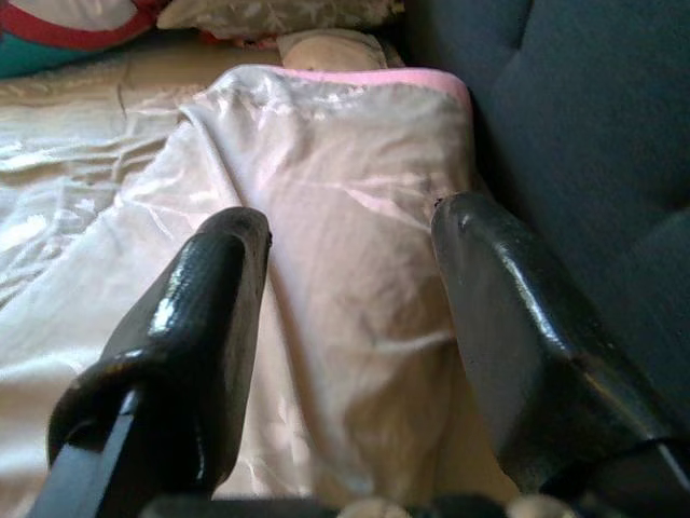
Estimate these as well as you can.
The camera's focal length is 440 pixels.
Report the depth value at the spot at pixel (167, 96).
a) 0.744 m
b) 1.515 m
c) 0.521 m
d) 1.062 m
a) 0.744 m
the spot at pixel (155, 213) vs the spot at pixel (568, 291), which is further away
a) the spot at pixel (155, 213)
b) the spot at pixel (568, 291)
a) the spot at pixel (155, 213)
What's the length of the vector from the spot at pixel (24, 360) to the spot at pixel (288, 96)?
a) 0.704 m
b) 0.201 m
c) 0.376 m
d) 0.108 m
c) 0.376 m
